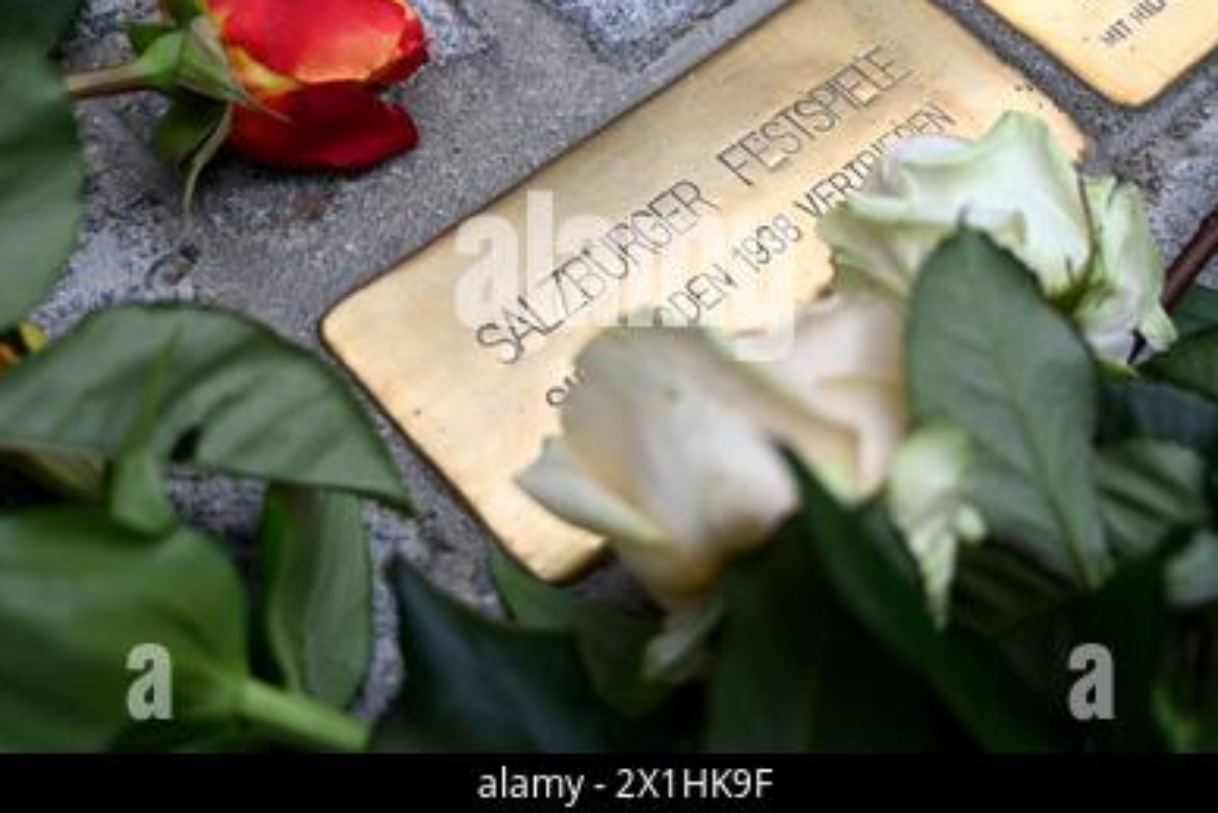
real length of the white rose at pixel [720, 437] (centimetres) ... 8.6
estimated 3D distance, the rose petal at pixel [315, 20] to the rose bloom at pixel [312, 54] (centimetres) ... 1.1
